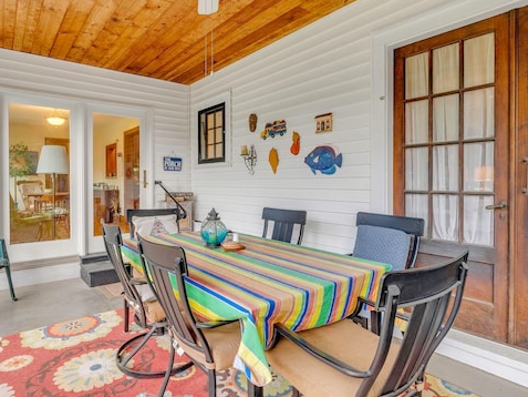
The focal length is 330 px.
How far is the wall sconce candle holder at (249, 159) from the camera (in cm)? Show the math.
Endpoints: (251, 145), (250, 174)
Actual span ~ 38.7 cm
Span in the image = sqrt((251 - 250)**2 + (174 - 145)**2) = 29 px
Distance = focal length * actual span / span in the image = 330 * 38.7 / 29 = 440.4 cm
